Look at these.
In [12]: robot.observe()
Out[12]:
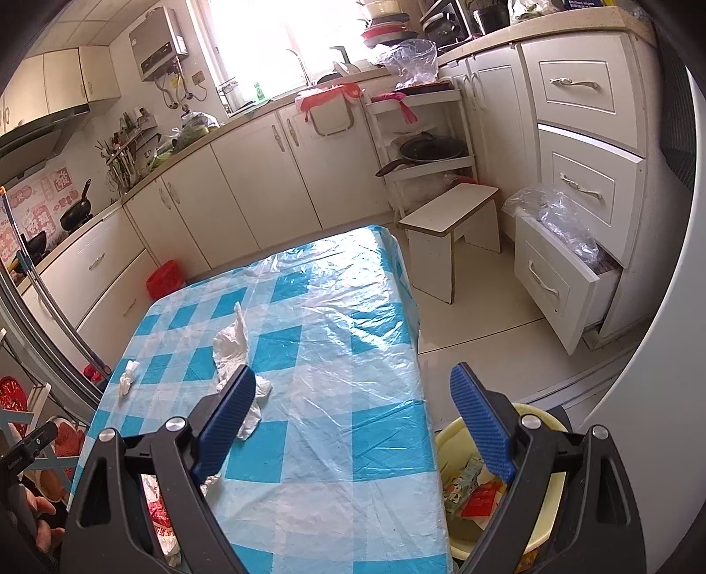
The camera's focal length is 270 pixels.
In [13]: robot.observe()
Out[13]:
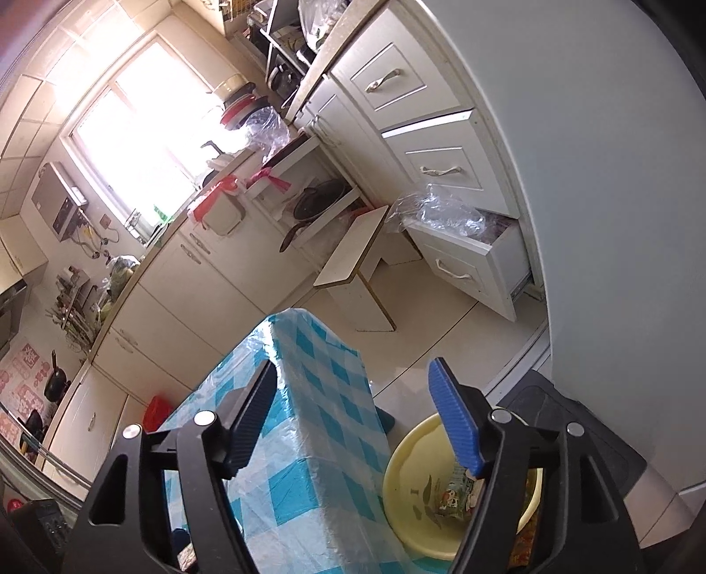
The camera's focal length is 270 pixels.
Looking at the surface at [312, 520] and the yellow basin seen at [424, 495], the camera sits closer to the surface at [312, 520].
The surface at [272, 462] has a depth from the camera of 23.5 centimeters.
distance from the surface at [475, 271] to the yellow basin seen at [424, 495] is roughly 44.8 centimeters
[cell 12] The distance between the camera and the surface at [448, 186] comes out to 95.7 centimeters.
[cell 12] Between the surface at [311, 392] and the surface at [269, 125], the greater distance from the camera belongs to the surface at [269, 125].
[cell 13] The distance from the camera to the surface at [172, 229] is 106.6 centimeters.
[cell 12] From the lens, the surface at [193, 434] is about 6.5 centimeters away.
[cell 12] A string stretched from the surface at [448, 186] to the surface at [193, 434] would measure 109.4 centimeters.
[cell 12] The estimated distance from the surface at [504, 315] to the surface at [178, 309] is 82.6 centimeters.
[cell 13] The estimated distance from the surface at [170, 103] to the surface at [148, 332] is 153.2 centimeters.
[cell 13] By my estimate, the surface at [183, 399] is 141.5 centimeters from the camera.
